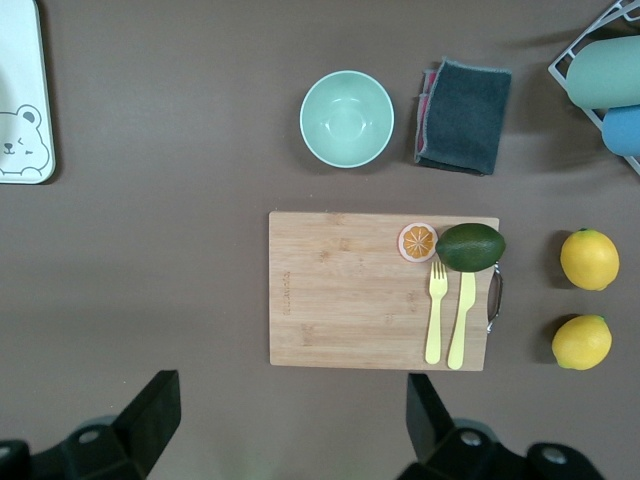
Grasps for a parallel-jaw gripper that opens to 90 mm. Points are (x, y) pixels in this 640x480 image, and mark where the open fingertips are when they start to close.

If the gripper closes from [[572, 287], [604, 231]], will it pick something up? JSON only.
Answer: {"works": true}

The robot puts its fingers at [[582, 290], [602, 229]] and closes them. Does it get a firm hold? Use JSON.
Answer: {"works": true}

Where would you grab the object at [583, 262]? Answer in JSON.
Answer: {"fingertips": [[579, 289], [591, 227]]}

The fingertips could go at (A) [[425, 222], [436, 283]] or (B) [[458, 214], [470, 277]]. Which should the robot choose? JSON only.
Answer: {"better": "B", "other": "misses"}

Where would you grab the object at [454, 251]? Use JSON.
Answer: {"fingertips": [[466, 216], [469, 276]]}

